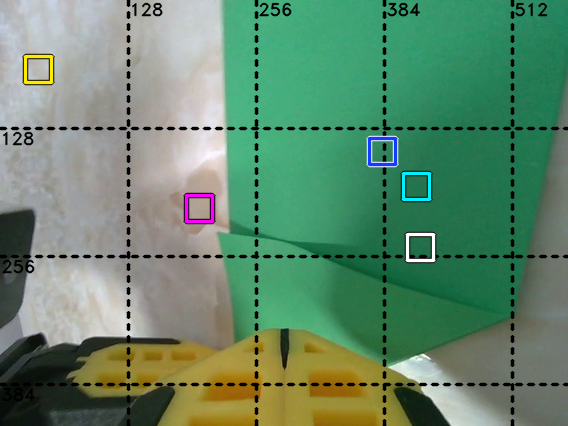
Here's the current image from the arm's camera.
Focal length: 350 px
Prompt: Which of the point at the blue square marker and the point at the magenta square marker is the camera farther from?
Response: the point at the magenta square marker

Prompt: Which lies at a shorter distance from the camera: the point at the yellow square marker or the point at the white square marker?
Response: the point at the white square marker

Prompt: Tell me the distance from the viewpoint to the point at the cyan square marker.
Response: 8.6 cm

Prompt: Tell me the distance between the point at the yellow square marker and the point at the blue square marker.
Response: 28.9 cm

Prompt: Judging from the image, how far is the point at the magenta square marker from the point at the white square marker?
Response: 9.5 cm

